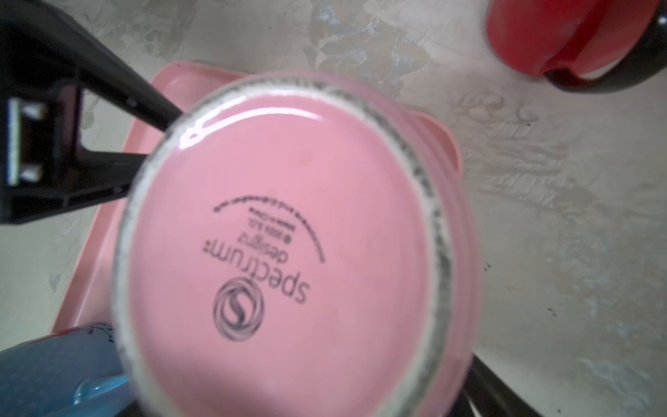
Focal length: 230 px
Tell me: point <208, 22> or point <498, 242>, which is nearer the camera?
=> Point <498, 242>.
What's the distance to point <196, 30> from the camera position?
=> 22.7 centimeters.
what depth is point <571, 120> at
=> 14.1 centimeters.
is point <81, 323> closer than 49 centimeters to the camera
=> Yes.
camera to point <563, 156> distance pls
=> 13.9 centimeters.
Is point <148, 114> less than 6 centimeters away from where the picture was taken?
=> No.
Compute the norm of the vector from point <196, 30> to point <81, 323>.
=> 27.3 centimeters.
